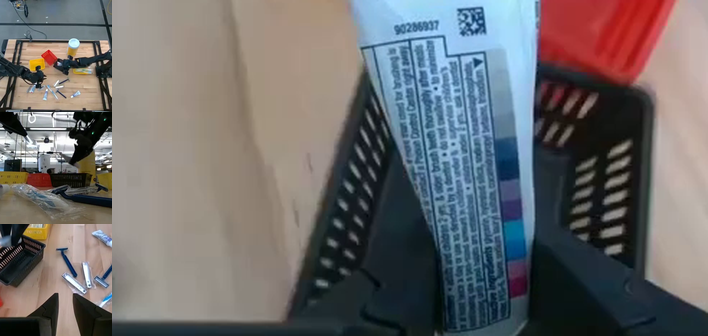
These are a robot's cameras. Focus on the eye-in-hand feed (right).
Operator: Camera-to-small white tube at pixel (x=448, y=90) range? (Unit: cm) Format: JSON
Robot: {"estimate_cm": 7.9}
Operator: Give me the depth of the point at (x=695, y=175). (Unit: cm) Format: JSON
Robot: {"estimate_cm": 22.4}
Operator: Depth reading at the point at (x=407, y=331)? (Unit: cm) Format: JSON
Robot: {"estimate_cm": 6.5}
